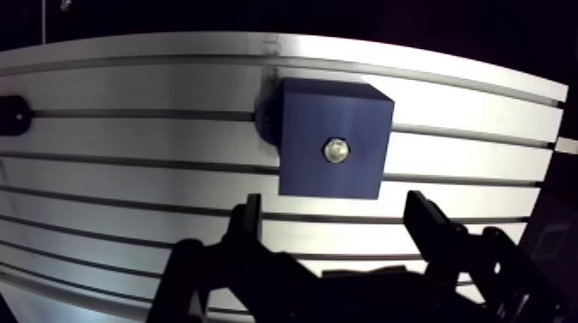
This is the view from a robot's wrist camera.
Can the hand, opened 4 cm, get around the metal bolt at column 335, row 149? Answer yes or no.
yes
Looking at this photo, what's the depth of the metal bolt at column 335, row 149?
It's about 21.8 cm away.
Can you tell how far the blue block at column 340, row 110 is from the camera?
It's roughly 20.9 cm from the lens.
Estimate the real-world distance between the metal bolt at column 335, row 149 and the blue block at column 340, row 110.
Close to 2.7 cm.
